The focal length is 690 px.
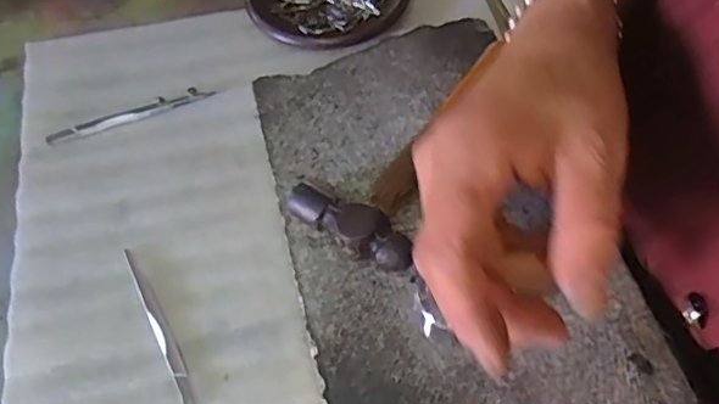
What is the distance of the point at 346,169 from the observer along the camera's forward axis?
35.1 cm

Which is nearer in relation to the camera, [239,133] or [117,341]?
[117,341]

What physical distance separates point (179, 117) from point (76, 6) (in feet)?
0.45

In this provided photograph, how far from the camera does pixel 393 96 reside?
0.38 metres

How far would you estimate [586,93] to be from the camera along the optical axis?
0.786 feet

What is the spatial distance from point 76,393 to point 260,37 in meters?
0.26

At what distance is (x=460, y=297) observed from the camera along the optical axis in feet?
0.71

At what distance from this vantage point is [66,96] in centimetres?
45.8

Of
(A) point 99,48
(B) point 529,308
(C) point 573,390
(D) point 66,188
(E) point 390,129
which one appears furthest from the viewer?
(A) point 99,48

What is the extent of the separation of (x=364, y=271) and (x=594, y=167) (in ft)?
0.41

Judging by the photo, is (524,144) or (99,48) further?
(99,48)

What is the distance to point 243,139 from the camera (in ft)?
1.43

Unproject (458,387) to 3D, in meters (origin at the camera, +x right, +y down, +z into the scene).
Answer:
(0.042, 0.078, 0.289)

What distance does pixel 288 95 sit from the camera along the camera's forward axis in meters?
0.38

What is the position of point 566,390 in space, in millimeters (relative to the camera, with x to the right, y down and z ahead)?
(87, 79, 288)

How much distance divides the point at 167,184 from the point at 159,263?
0.177ft

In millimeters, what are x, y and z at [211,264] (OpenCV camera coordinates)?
(-84, 36, 389)

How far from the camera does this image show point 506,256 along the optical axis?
256 mm

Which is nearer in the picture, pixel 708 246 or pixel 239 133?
pixel 708 246

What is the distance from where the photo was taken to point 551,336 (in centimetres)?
24.2

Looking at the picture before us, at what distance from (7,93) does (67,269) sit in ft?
0.48

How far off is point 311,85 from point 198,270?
12.2 cm

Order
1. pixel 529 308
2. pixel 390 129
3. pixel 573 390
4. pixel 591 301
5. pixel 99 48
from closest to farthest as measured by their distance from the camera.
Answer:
pixel 591 301
pixel 529 308
pixel 573 390
pixel 390 129
pixel 99 48
